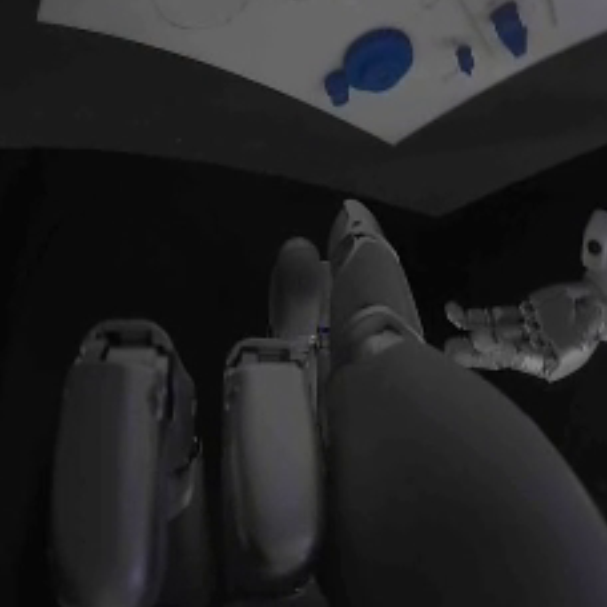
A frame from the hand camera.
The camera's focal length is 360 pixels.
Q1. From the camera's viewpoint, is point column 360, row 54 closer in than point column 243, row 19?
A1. nope

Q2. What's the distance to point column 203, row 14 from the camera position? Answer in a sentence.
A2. Its depth is about 21 centimeters.

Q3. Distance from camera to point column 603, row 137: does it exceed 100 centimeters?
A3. nope

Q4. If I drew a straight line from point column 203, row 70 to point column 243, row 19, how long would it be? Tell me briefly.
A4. ~5 centimeters

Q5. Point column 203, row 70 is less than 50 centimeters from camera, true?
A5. yep

